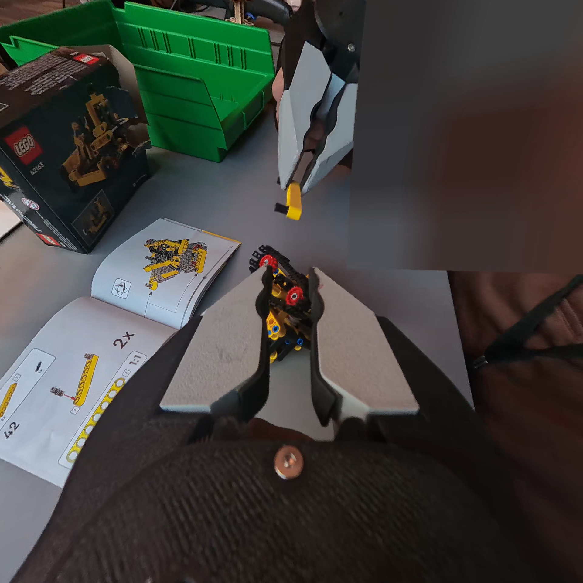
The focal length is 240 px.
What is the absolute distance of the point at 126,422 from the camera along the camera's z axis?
6.0cm

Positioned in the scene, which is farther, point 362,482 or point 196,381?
point 196,381

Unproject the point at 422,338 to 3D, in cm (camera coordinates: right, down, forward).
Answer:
(12.7, 4.5, 23.7)

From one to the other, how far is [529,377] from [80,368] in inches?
13.69

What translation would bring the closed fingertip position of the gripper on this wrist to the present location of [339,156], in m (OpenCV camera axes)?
(0.037, -0.086, 0.032)

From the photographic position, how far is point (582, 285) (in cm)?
17.8

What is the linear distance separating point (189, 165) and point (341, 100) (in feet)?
0.827

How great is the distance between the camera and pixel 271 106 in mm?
460

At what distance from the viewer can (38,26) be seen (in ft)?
1.057

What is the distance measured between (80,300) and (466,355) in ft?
1.210

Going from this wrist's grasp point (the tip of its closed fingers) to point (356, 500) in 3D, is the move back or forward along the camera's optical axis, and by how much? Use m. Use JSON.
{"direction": "back", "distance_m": 0.107}

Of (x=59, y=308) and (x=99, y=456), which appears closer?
(x=99, y=456)

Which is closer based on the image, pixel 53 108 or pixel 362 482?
pixel 362 482

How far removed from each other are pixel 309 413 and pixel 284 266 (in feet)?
0.389

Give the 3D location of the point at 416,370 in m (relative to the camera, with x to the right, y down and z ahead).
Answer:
(0.038, 0.024, 0.073)

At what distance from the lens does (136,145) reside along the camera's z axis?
28.8 centimetres

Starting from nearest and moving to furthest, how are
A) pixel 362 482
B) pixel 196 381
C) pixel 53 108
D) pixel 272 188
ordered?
1. pixel 362 482
2. pixel 196 381
3. pixel 53 108
4. pixel 272 188

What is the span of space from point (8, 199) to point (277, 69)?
0.350 m

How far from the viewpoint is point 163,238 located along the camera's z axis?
0.866 feet

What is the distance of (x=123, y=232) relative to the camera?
277 millimetres

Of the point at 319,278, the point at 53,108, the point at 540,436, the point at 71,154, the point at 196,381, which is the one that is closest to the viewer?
the point at 196,381

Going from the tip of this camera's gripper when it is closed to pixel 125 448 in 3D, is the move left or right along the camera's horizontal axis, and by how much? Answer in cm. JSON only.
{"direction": "left", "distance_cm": 3.7}

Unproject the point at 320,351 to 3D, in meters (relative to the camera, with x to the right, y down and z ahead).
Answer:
(0.010, 0.019, 0.080)

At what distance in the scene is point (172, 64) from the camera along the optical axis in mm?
435

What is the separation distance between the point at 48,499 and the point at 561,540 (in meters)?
0.318

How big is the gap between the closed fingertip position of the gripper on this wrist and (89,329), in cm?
18.0

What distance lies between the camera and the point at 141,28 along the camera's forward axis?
408 millimetres
